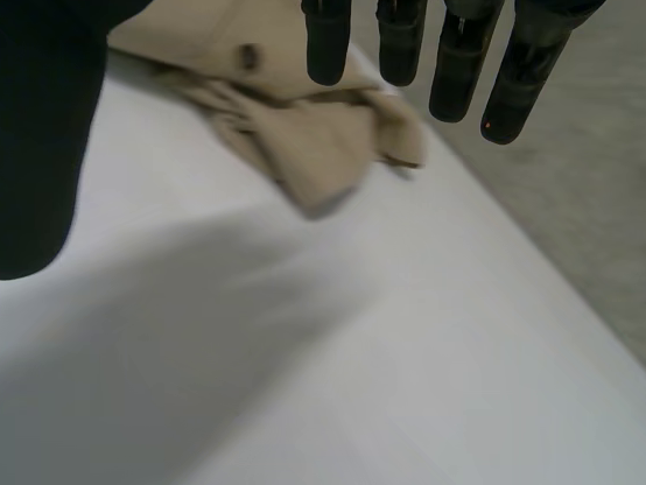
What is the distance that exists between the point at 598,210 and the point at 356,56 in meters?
0.409

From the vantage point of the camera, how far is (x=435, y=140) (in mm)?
681

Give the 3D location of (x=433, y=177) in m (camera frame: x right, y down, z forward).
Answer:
(0.137, -0.081, 0.578)

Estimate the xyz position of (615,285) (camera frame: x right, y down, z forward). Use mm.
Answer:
(391, 57, 621)

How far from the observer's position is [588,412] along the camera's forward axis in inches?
18.95

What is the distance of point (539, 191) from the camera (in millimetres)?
646

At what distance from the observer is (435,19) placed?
667 millimetres

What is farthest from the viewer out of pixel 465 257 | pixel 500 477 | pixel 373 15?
pixel 373 15

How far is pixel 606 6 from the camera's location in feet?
1.856

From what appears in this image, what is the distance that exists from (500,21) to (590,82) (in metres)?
0.142

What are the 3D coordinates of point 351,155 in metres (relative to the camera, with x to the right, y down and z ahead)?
(0.023, -0.071, 0.376)

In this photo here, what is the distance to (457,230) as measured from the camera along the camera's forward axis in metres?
0.541

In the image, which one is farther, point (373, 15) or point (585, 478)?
point (373, 15)

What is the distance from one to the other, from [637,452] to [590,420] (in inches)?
2.89

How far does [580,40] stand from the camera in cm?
58.6

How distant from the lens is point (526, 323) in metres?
0.519

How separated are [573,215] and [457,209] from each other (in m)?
0.184

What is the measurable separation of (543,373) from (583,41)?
0.416 m

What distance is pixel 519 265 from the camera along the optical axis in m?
0.592

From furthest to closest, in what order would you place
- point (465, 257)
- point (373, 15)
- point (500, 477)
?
1. point (373, 15)
2. point (465, 257)
3. point (500, 477)

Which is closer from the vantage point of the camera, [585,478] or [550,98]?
[585,478]

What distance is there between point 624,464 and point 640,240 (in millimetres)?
281

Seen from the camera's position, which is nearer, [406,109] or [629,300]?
[406,109]
